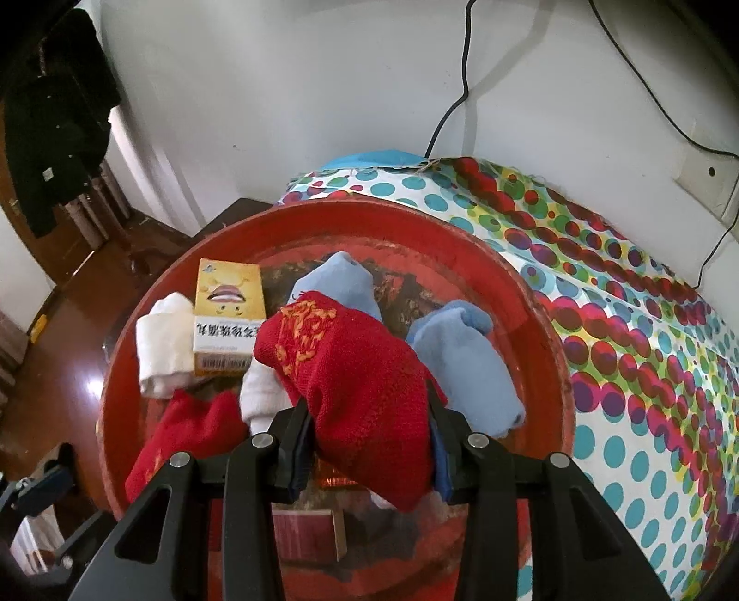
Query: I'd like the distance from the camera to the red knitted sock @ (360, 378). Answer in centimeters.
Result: Roughly 9.0cm from the viewpoint.
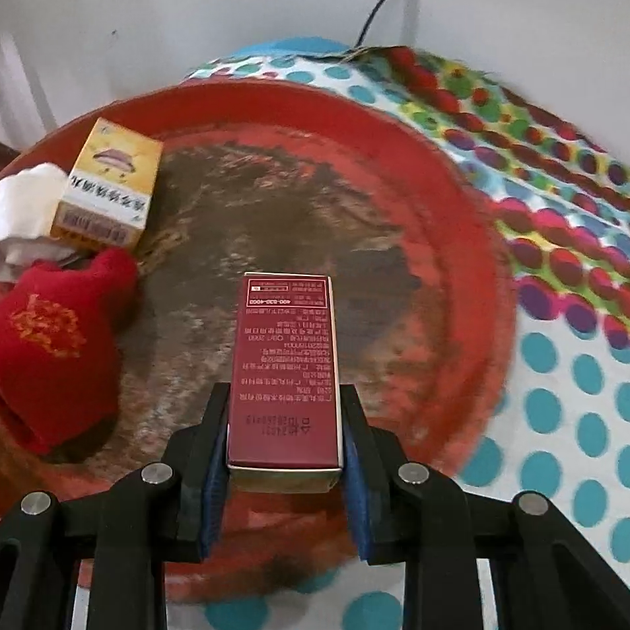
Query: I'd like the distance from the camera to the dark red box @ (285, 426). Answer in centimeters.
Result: Roughly 9.7cm from the viewpoint.
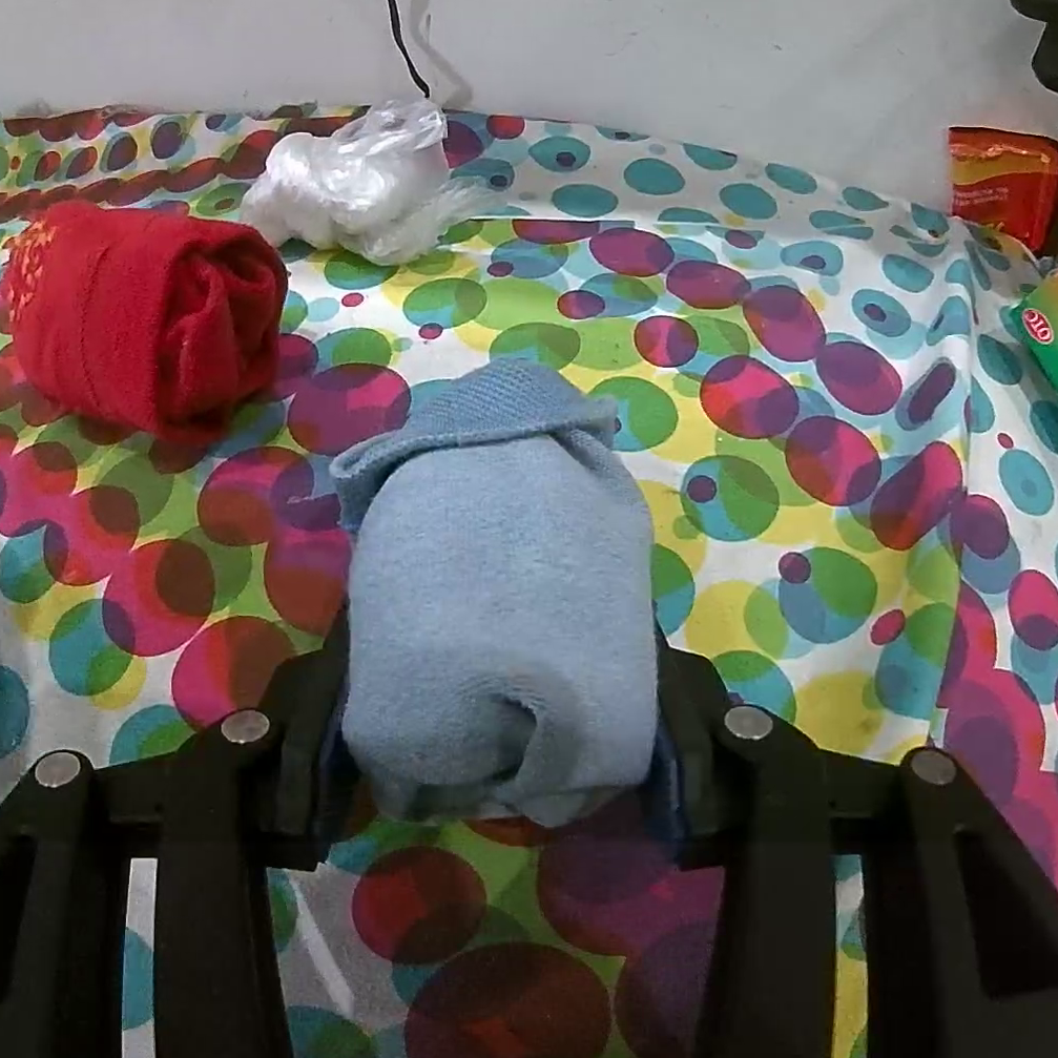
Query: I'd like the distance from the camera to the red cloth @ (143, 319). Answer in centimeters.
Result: Roughly 12.9cm from the viewpoint.
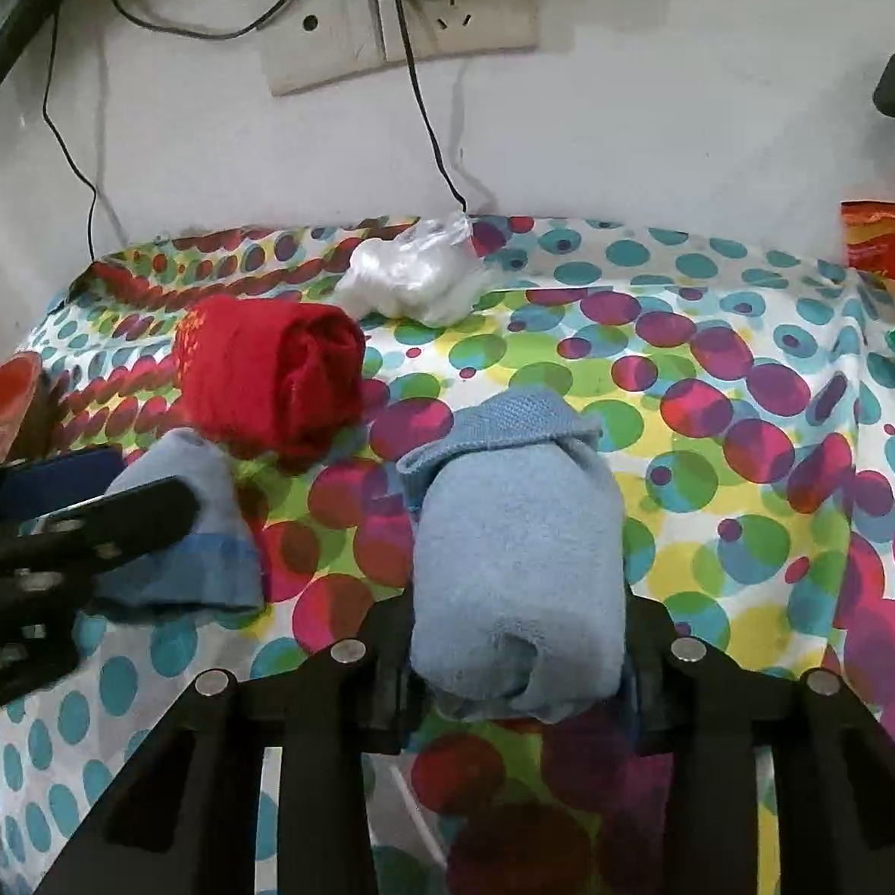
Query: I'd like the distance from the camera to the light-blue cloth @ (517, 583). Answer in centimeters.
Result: Roughly 7.6cm from the viewpoint.
